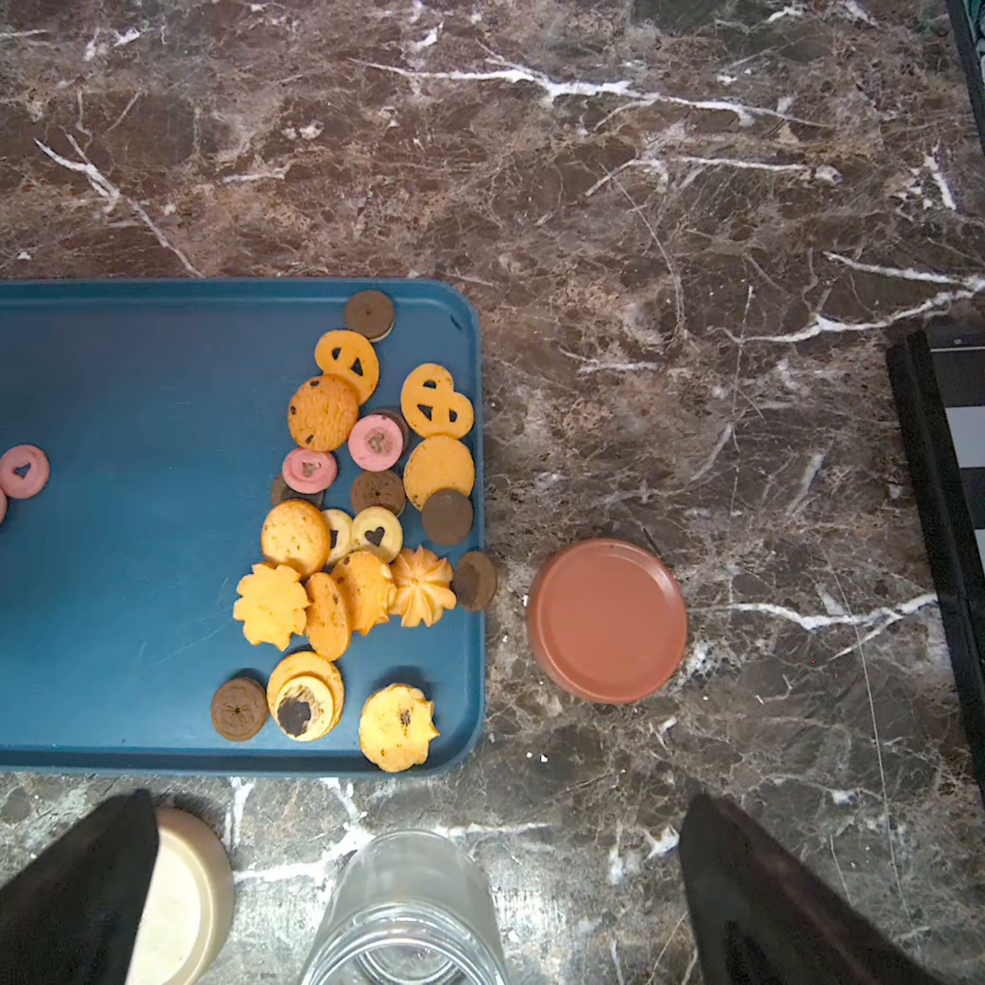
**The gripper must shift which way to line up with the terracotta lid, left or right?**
Right.

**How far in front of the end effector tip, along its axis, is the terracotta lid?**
Around 17.6 cm.

